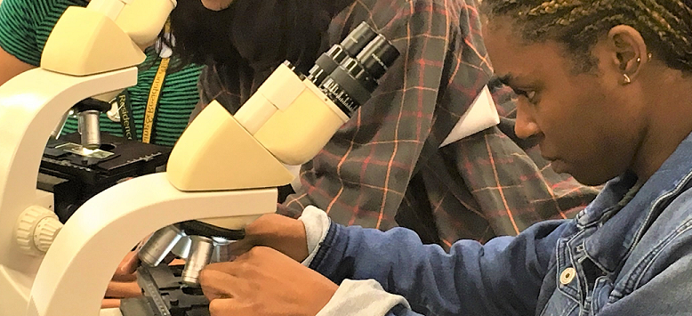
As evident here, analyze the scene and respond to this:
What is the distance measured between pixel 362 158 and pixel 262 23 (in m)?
0.23

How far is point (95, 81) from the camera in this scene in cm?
125

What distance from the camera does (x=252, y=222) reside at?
1.07m

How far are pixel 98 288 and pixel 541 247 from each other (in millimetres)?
453

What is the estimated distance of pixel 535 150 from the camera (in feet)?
5.31

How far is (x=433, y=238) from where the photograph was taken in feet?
5.28

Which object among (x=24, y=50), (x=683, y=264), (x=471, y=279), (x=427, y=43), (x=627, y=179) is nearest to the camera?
(x=683, y=264)

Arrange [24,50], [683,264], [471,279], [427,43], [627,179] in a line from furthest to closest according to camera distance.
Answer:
[24,50] > [427,43] > [471,279] > [627,179] > [683,264]

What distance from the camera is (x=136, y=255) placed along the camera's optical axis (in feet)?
3.50

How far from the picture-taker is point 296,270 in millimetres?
1055

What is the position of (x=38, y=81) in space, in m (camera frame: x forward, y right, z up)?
(1.27, -0.34, 0.08)

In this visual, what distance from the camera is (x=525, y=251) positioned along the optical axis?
1.22 meters

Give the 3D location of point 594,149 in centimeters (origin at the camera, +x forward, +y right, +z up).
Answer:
(98, 21, 1)

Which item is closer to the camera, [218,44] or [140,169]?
[140,169]

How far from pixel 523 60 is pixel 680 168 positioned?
0.15 metres

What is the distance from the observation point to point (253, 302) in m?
1.03

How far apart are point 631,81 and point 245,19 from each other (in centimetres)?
71

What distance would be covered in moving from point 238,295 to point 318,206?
461 mm

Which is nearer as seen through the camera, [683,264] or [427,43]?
[683,264]

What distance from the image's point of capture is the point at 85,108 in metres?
1.41

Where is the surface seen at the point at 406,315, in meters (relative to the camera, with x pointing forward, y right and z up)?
(1.01, 0.05, -0.13)

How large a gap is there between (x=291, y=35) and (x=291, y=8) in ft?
0.12

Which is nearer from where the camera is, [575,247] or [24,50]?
[575,247]
